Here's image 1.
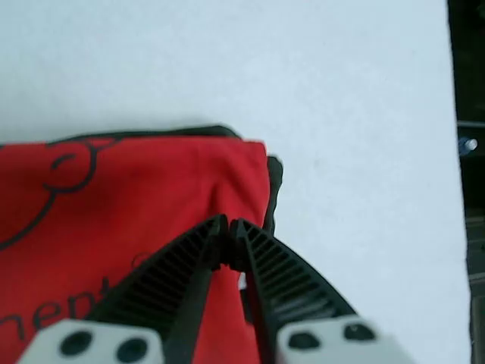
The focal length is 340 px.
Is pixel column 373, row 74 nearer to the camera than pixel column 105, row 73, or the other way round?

Pixel column 105, row 73.

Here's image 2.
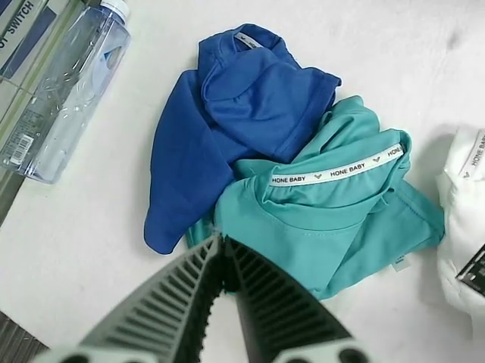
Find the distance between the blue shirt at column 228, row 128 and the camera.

31.7 cm.

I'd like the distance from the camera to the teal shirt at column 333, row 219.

27.6 cm.

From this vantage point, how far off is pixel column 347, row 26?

36.3 cm.

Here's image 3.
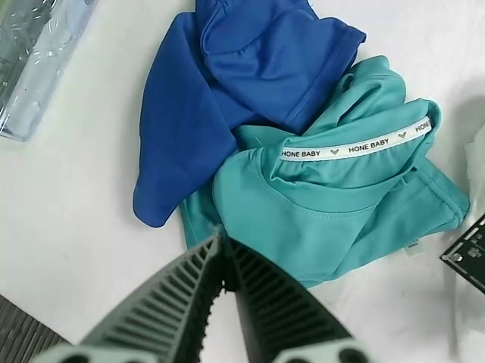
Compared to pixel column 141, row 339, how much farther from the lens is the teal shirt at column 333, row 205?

16.8 cm.

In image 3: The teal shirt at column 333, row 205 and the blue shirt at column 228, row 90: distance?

12.1 cm.

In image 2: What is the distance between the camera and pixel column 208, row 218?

33.3 cm.

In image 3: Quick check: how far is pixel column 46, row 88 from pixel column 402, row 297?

39.1 cm.

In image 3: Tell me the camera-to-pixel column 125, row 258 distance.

33.1 cm.

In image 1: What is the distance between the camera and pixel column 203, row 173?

19.5 cm.

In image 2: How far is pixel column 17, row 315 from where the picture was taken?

38.5 cm.

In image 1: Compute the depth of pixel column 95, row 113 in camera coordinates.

20.3 cm.

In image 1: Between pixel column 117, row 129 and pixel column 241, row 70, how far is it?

9.5 cm.

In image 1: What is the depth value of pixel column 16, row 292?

15.4 cm.

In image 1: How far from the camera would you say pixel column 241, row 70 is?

24.5 cm.

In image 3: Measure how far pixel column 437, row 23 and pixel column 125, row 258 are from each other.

35.1 cm.

